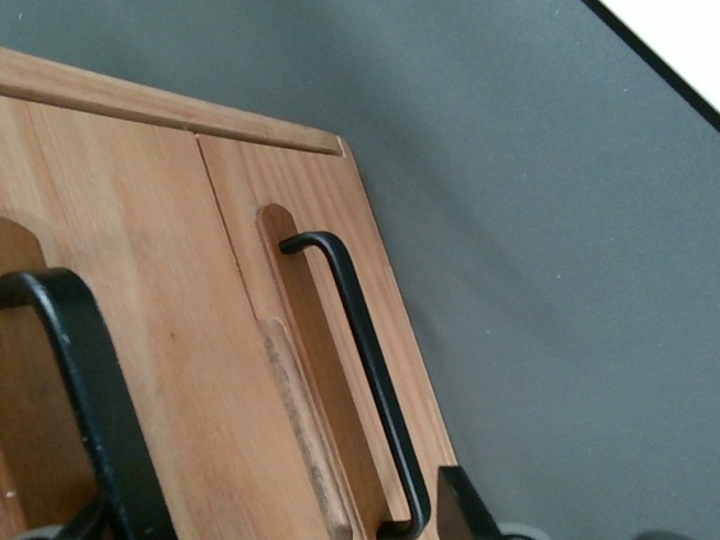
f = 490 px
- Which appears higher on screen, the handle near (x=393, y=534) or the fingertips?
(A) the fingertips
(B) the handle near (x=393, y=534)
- A
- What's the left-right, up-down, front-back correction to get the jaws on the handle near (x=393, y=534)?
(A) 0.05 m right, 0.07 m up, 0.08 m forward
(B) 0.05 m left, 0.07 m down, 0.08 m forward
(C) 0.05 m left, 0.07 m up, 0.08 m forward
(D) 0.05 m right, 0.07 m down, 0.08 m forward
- D
